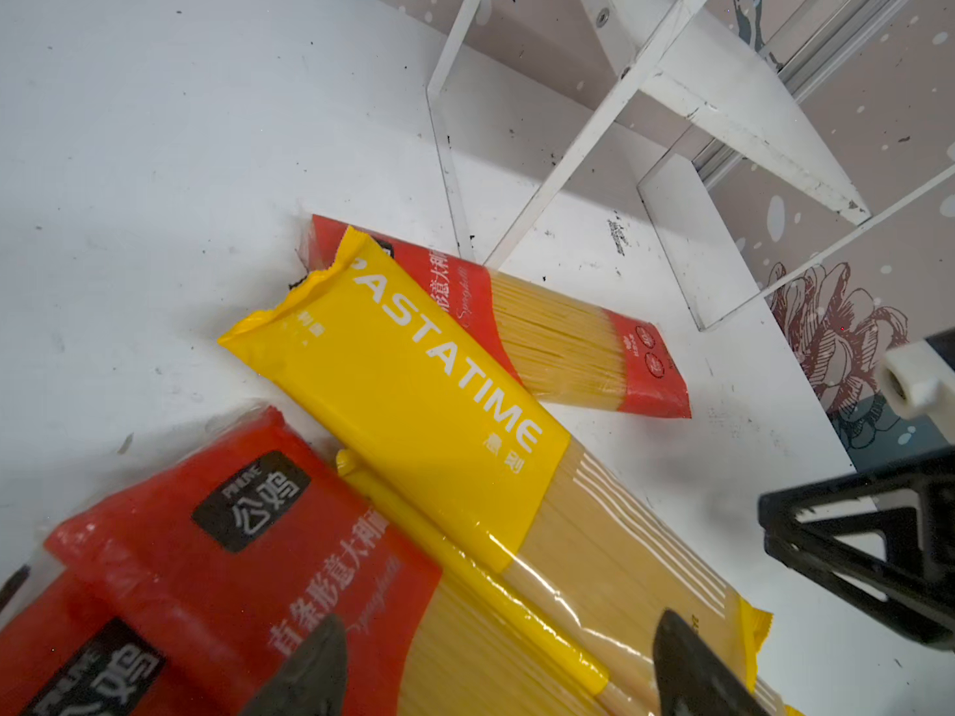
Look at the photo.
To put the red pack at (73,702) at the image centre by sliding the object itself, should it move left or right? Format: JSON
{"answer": "right"}
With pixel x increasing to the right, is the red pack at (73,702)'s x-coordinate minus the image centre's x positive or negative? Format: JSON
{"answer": "negative"}
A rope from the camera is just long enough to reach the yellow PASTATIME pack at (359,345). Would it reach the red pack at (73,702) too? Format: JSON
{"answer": "yes"}
